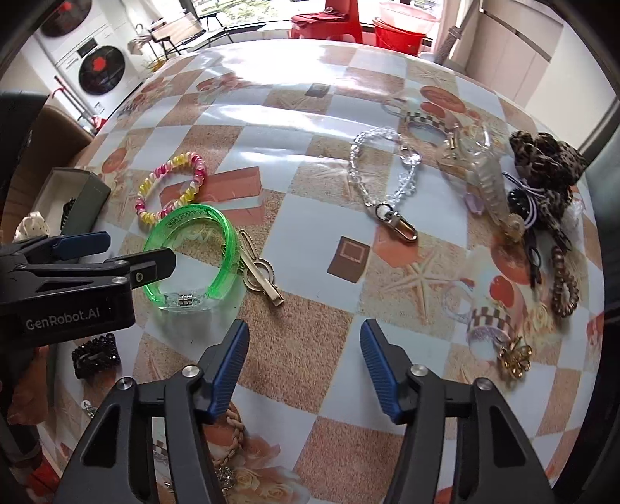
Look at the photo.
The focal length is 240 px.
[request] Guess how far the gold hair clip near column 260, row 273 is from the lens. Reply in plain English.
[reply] In this image, the depth of the gold hair clip near column 260, row 273 is roughly 5.6 in.
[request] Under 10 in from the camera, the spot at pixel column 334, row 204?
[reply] Yes.
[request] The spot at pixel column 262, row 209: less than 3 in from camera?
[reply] No.
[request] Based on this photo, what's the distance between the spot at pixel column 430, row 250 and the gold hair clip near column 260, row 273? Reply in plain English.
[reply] The gold hair clip near column 260, row 273 lies at a distance from the spot at pixel column 430, row 250 of about 4.3 in.
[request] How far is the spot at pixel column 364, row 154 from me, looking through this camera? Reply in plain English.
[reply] From the look of it, the spot at pixel column 364, row 154 is 6.5 in from the camera.
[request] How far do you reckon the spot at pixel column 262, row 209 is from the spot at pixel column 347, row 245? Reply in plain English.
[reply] The Euclidean distance from the spot at pixel column 262, row 209 to the spot at pixel column 347, row 245 measures 2.5 in.
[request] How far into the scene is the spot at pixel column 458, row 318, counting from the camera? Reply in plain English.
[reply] The depth at the spot at pixel column 458, row 318 is 4.9 in.
